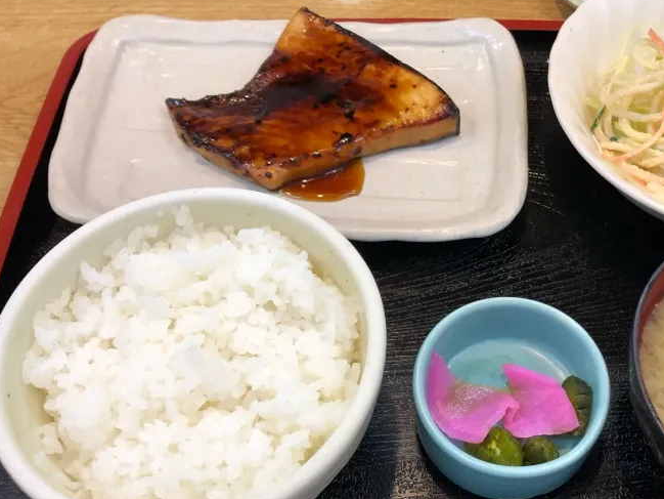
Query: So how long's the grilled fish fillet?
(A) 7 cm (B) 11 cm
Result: (B)
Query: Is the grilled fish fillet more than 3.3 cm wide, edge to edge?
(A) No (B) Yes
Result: (B)
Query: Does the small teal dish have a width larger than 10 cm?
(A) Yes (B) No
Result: (B)
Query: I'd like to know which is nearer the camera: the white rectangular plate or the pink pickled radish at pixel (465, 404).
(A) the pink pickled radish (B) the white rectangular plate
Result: (A)
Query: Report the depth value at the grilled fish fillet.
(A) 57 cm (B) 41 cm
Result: (B)
